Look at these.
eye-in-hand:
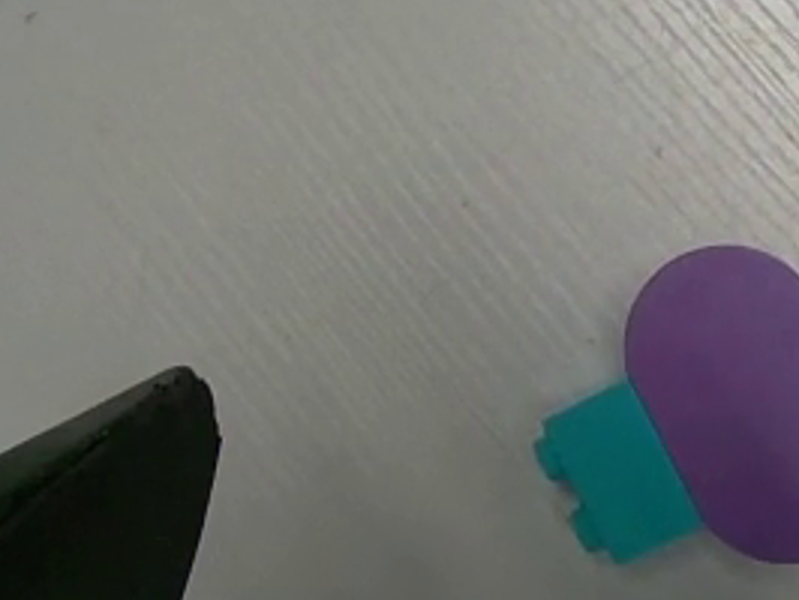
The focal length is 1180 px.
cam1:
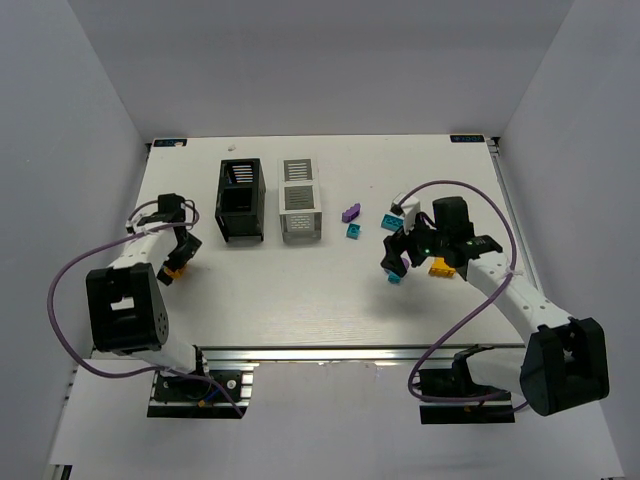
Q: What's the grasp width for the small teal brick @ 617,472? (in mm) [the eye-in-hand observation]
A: 20 millimetres
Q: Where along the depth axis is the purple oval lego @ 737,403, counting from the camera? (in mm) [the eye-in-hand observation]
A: Approximately 222 millimetres.
